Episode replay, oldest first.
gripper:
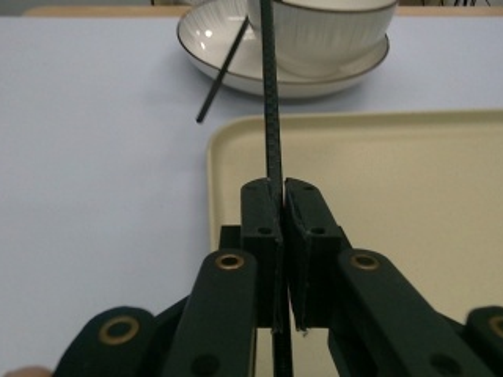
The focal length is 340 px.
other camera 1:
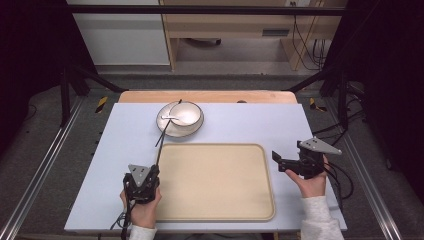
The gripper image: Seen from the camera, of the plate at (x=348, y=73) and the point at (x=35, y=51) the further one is the point at (x=35, y=51).
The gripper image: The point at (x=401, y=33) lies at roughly 37.9 cm from the camera.
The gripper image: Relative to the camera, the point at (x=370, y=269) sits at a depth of 6.9 cm.
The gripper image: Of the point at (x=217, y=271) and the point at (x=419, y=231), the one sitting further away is the point at (x=419, y=231).
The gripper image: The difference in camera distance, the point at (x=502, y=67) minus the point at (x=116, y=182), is 12.9 cm.
